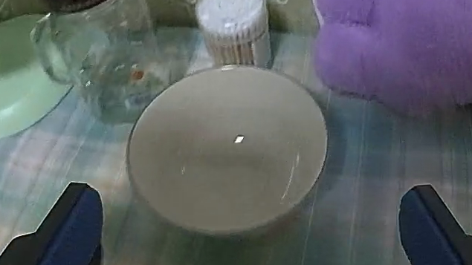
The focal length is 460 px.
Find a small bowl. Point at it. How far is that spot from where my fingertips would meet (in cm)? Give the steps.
Where the fingertips would meet: at (253, 195), depth ≈ 12.9 cm
Small bowl: at (226, 152), depth ≈ 32.7 cm
Forward = object depth − fingertip depth = 32.7 − 12.9 = 19.8 cm
Right of the fingertips ≈ -1.8 cm
Down from the fingertips ≈ 2.4 cm
Distance = √(forward² + right² + down²) = √(19.8² + (-1.8)² + 2.4²) = 20.0 cm
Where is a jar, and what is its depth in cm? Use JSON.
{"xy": [94, 35], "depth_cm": 31.6}
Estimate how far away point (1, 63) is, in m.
0.429
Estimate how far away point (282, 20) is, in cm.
44.5
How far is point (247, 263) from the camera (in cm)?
29.1
